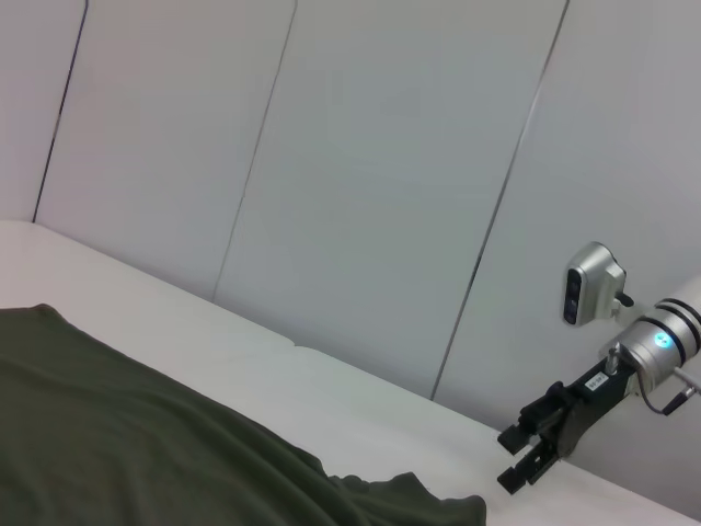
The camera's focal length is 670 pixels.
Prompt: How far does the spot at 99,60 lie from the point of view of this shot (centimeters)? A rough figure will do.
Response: Around 110 cm.

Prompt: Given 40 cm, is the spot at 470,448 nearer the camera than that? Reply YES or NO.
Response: NO

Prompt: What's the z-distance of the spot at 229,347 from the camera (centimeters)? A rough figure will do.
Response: 83 cm, roughly.

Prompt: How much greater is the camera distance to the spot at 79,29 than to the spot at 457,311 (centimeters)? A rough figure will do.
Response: That's about 21 cm.

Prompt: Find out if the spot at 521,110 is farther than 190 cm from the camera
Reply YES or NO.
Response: NO

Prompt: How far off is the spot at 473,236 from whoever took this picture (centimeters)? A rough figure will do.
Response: The spot at 473,236 sits about 88 cm away.

